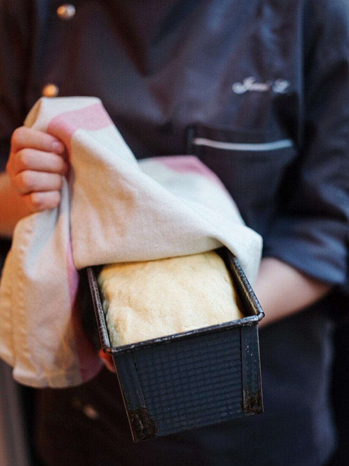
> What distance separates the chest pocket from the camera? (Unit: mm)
758mm.
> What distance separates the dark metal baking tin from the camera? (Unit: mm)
537mm.
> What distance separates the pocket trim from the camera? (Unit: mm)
754mm.
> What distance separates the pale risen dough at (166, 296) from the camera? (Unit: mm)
564mm.
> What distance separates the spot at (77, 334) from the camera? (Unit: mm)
647mm.
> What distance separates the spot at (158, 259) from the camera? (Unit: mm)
603mm.
